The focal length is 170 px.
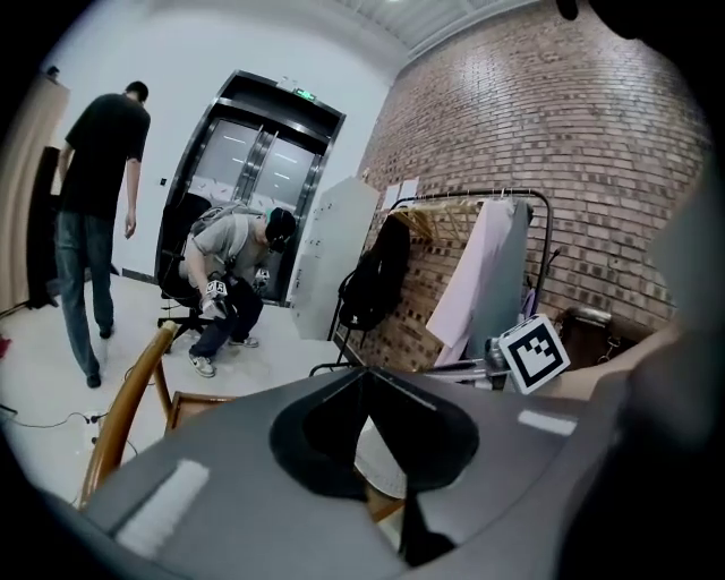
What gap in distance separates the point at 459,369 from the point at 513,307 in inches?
12.33

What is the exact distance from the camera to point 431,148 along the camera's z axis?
126.4cm

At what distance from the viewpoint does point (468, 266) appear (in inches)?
19.13

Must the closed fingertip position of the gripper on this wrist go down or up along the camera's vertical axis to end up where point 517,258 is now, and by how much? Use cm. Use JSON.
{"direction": "up", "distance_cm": 13.2}

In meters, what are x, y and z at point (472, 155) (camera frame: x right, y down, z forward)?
(0.807, -0.958, 0.928)

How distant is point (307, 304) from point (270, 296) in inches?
44.71

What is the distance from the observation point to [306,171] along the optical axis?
89.12 inches

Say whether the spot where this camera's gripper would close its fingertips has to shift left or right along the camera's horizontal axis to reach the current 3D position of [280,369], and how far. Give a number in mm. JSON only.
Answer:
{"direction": "left", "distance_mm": 684}

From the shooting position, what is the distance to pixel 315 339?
73.53 inches

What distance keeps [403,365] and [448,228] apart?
1.01 meters

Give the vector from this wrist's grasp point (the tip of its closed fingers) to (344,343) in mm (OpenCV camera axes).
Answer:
(-144, 402, 1217)

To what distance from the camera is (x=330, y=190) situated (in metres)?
1.99

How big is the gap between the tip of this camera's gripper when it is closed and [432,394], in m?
0.06

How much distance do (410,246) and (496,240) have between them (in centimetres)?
93.8

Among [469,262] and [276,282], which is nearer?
[469,262]

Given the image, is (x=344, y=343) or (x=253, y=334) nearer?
(x=344, y=343)

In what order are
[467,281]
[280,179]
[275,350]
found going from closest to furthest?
[467,281]
[275,350]
[280,179]

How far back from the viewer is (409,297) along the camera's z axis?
49.73 inches

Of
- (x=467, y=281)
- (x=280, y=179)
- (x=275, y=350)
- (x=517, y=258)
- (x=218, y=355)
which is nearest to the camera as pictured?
(x=517, y=258)

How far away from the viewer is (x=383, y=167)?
1.87m

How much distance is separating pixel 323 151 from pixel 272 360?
2926 millimetres

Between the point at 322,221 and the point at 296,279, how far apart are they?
2.698 ft

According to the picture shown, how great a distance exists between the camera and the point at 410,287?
4.185ft

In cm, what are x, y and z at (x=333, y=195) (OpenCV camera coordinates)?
(-33.3, -108.5, 186.0)

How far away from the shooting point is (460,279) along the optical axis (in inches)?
19.65

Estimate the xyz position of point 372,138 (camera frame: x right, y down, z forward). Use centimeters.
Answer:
(17.0, -246.6, 230.4)

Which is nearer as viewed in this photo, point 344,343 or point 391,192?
point 344,343
